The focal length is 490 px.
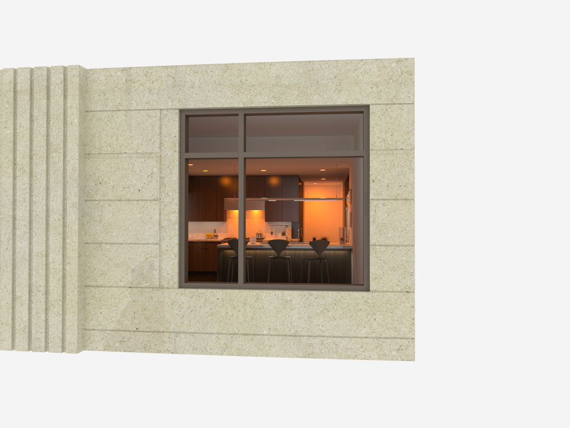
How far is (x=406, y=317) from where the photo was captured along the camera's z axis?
5.72 metres

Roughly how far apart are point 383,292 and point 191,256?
25.6 feet

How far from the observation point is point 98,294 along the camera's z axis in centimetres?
614

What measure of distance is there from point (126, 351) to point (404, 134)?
4269 millimetres

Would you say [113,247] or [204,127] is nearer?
[113,247]

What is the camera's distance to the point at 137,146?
6.09 metres

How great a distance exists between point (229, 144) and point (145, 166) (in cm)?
348

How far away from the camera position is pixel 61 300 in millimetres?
6041

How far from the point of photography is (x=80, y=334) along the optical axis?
6.07 m

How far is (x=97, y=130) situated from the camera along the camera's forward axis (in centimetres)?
616

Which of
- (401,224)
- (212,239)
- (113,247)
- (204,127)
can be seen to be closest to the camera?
(401,224)

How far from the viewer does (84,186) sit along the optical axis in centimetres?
616

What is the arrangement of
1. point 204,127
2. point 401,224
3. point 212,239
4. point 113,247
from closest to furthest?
point 401,224, point 113,247, point 204,127, point 212,239

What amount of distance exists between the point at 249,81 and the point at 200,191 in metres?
7.40

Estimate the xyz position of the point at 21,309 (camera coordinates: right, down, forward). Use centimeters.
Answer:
(-326, 118, 611)

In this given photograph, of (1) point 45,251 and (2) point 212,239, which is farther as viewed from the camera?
(2) point 212,239

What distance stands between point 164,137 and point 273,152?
136 centimetres

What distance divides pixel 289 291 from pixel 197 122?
3541mm

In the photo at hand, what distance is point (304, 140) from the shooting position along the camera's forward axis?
9.30 m

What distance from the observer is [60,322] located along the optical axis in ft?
19.8

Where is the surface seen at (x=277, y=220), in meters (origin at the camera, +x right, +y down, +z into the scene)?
(-0.20, 0.18, 12.86)

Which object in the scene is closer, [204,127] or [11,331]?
[11,331]

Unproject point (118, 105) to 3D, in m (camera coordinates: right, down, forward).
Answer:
(-2.07, -1.35, 6.13)
